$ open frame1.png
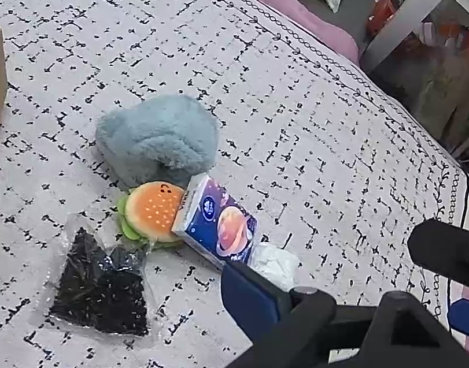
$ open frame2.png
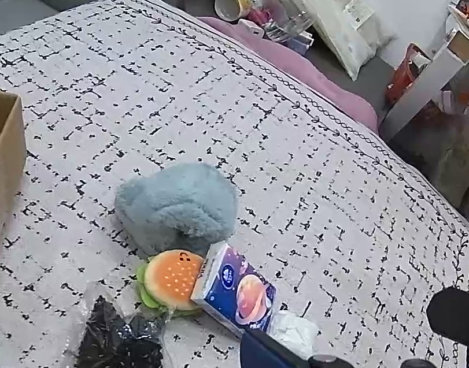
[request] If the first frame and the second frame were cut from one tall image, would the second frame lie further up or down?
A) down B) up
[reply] B
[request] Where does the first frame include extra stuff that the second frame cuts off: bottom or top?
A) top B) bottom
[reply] B
